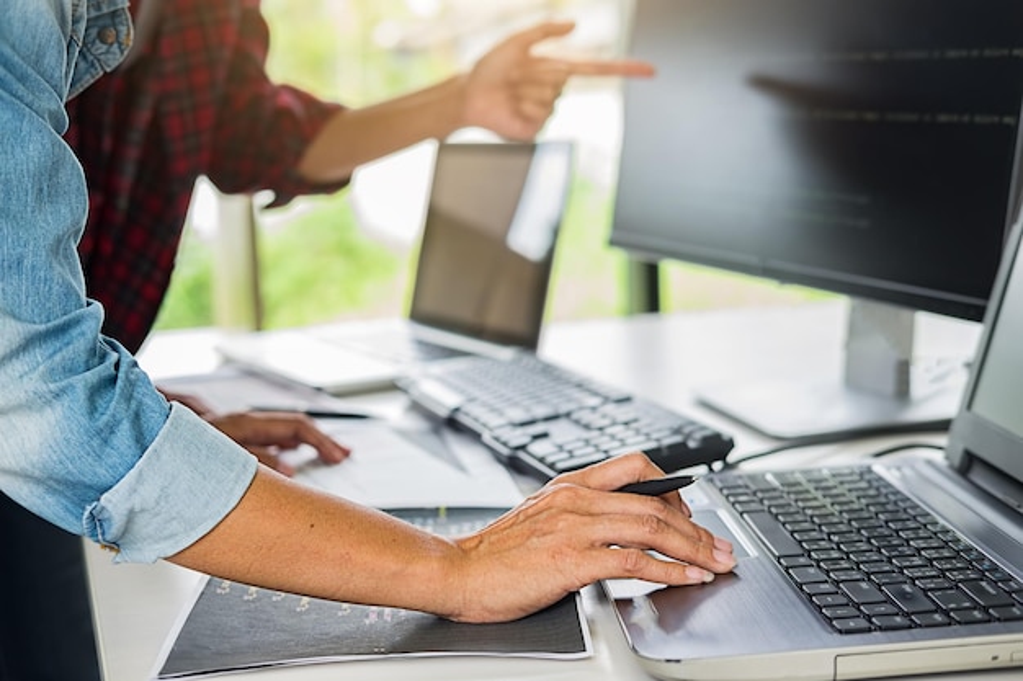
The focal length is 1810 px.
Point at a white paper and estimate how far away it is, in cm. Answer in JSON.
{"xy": [407, 467], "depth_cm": 150.3}
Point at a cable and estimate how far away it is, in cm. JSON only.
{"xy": [817, 443], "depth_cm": 157.5}
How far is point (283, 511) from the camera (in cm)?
118.9
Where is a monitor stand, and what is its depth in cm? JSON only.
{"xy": [858, 391], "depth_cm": 170.2}
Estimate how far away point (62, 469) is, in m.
1.145
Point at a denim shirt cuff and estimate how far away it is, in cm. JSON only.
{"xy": [172, 492], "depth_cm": 116.1}
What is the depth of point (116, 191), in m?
1.774
